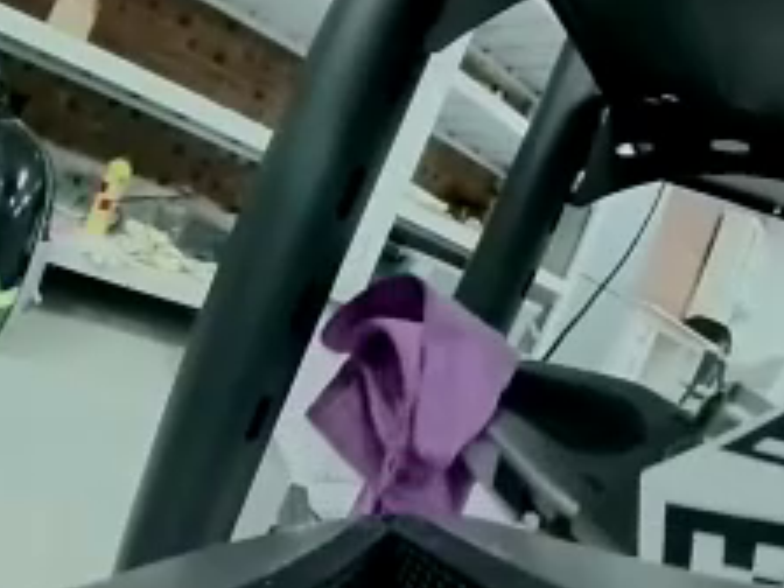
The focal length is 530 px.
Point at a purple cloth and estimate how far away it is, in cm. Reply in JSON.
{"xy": [442, 390], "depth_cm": 20.3}
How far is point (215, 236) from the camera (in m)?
1.703
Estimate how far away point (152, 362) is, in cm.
115.6
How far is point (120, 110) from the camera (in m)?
1.599
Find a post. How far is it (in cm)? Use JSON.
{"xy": [372, 50], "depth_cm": 19.6}
